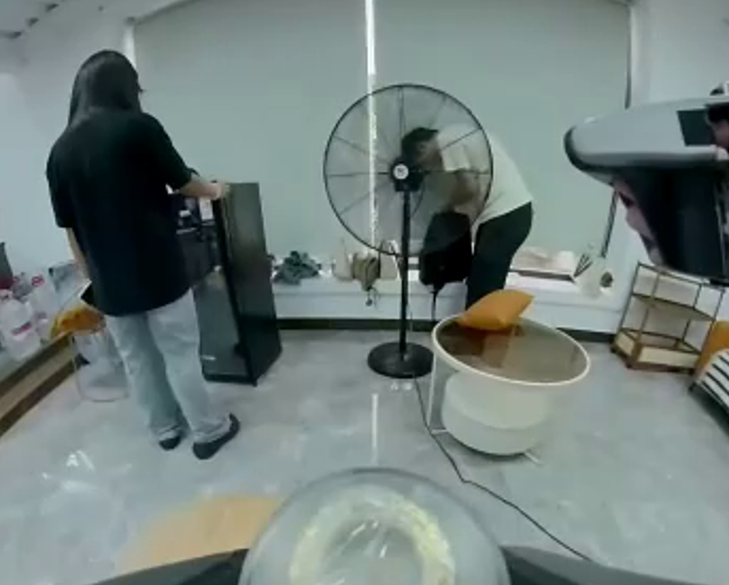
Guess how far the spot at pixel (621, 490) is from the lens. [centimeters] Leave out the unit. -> 91
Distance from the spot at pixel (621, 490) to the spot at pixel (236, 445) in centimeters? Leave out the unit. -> 168
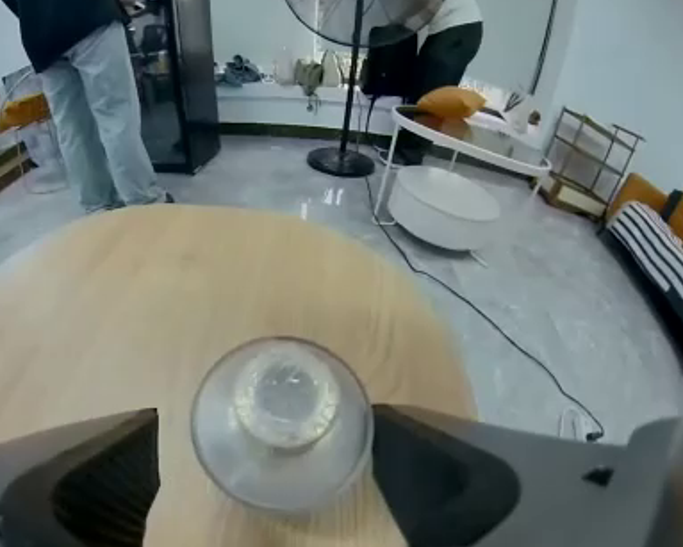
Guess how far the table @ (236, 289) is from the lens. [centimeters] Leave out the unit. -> 22
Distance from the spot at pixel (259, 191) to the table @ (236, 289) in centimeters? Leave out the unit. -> 115
